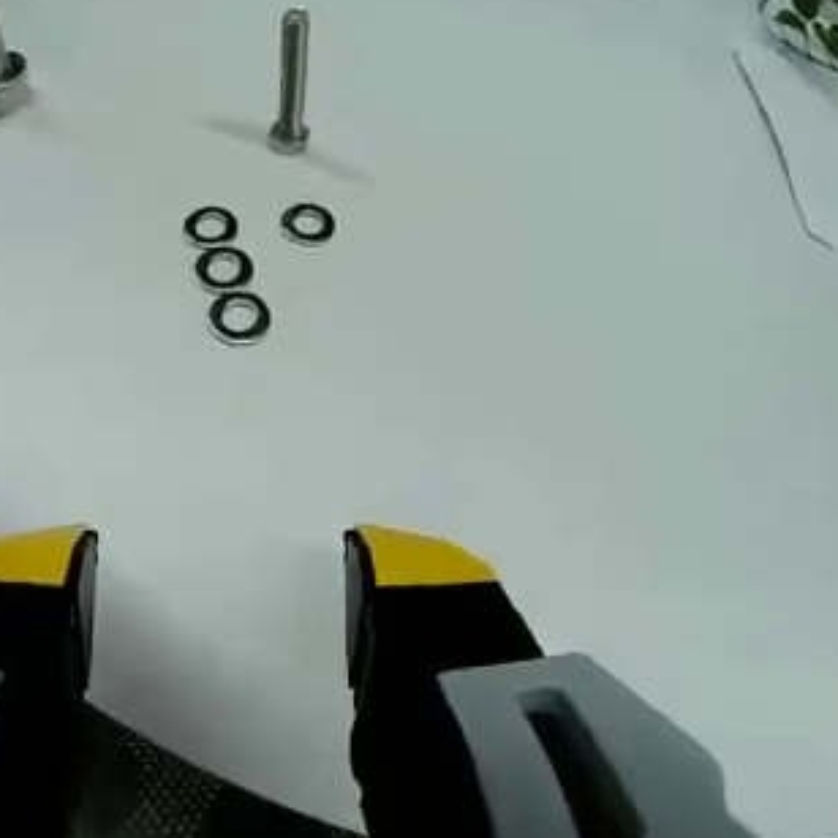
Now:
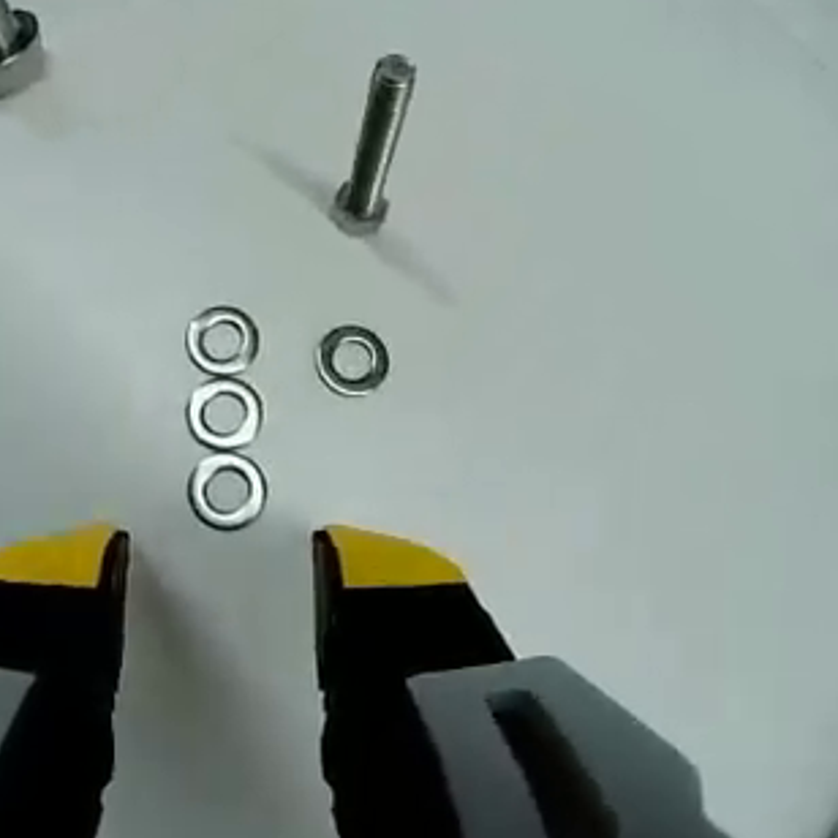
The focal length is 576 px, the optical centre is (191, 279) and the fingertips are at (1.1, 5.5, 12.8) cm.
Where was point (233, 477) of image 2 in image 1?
[239, 308]
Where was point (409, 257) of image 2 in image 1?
[335, 162]
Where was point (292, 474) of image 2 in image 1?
[281, 303]
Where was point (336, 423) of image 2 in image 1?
[306, 265]
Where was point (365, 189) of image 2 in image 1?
[291, 118]
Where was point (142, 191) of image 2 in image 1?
[125, 155]
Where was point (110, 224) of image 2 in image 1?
[106, 177]
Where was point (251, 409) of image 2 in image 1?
[240, 263]
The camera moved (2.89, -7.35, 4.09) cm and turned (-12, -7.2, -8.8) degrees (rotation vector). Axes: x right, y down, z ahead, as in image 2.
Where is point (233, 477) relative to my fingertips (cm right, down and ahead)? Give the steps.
Same point in image 1: (239, 308)
Lens distortion: small
Without the rotation = (239, 308) rotated by (12, 7.2, 8.8) degrees = (318, 199)
Parallax in y = 199 - 477 = -278 px
Pixels from centre = 199 - 279 = -80 px
Depth = (focal length * move down - pixels from centre * move ahead) / parallax = (576 * (-7.35) - (-80) * 4.09) / (-278) = (-4233.6 - (-327.2)) / (-278) = -3906.4 / (-278) = 14.1 cm
Right of the camera: about 1.1 cm
Down from the camera: about 5.0 cm
From the fingertips = (right, down, depth) - fingertips = (1.1, 5.0, 14.1) - (1.1, 5.5, 12.8) = (0.0, -0.5, 1.3) cm
Between the fingers? maybe
